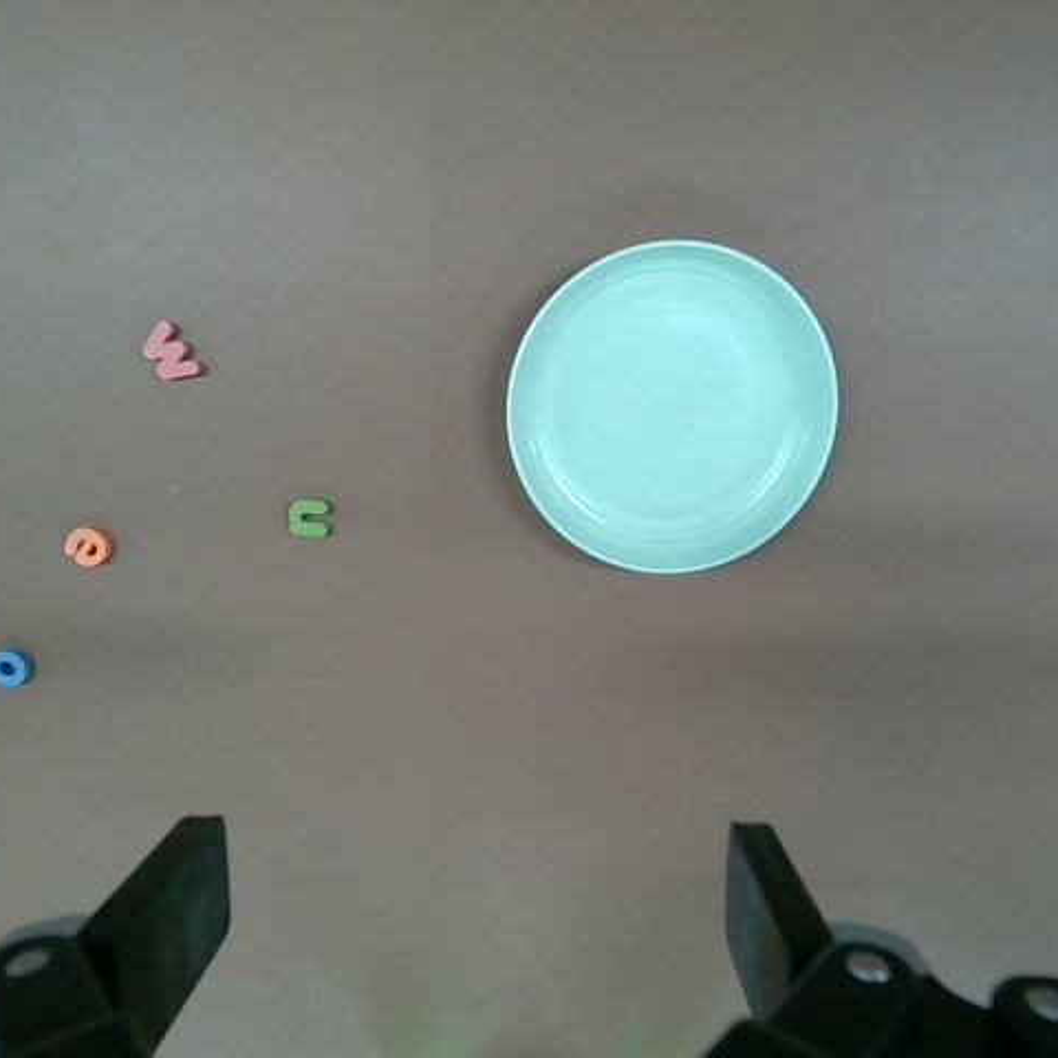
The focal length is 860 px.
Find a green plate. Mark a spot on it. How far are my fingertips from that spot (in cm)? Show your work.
Where the fingertips would meet: pixel (485, 843), depth ≈ 16.4 cm
Green plate: pixel (671, 404), depth ≈ 52.6 cm
Forward = object depth - fingertip depth = 52.6 - 16.4 = 36.2 cm
Right of the fingertips ≈ 9.1 cm
Down from the fingertips ≈ -13.9 cm
Straight-line distance = √(forward² + right² + down²) = √(36.2² + 9.1² + (-13.9)²) = 39.8 cm
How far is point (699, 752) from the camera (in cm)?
58.5
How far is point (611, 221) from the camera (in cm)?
50.8
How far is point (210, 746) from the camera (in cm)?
58.5
